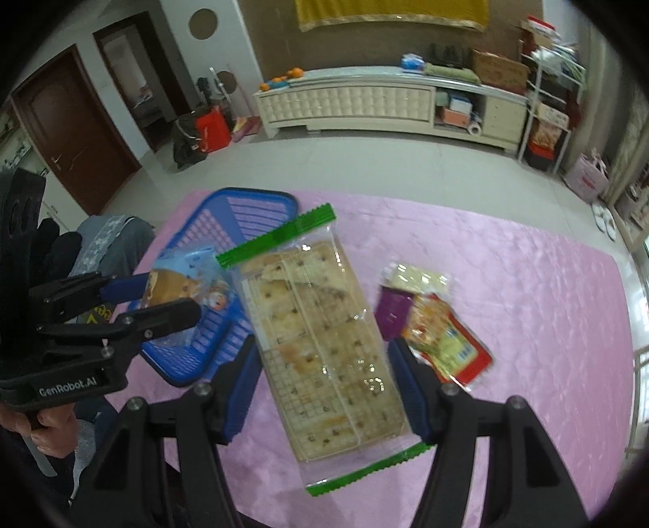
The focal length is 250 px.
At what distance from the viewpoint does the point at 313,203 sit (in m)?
0.46

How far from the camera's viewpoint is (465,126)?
42.52 inches

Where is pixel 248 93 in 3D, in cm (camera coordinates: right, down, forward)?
(-60.9, -143.9, 150.2)

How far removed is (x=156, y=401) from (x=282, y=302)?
0.37m

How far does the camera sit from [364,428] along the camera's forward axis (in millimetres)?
100

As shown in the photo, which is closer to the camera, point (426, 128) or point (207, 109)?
point (426, 128)

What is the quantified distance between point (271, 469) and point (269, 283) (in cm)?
26.8

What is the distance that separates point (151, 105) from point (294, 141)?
124.01 inches

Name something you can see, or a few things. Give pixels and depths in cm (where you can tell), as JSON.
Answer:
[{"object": "clear cracker pack", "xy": [321, 341]}, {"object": "purple packet", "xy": [392, 309], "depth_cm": 31.3}, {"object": "pale packet", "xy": [418, 278], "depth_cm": 33.4}, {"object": "basket", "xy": [227, 228], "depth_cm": 38.4}, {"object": "red-and-yellow snack packet", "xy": [446, 341], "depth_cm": 26.9}, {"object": "pink tablecloth", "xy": [527, 284], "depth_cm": 29.8}]

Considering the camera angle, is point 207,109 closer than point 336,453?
No

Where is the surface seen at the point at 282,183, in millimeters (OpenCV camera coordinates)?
(-226, -483, 1229)

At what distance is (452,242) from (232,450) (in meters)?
0.45

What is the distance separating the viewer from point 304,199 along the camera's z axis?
472 millimetres

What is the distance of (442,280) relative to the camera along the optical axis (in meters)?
0.33

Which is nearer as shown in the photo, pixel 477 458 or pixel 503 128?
pixel 477 458

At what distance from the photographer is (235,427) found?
0.237ft

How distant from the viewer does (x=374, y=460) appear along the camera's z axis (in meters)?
0.09

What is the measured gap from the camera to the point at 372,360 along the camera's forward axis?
11.4 cm
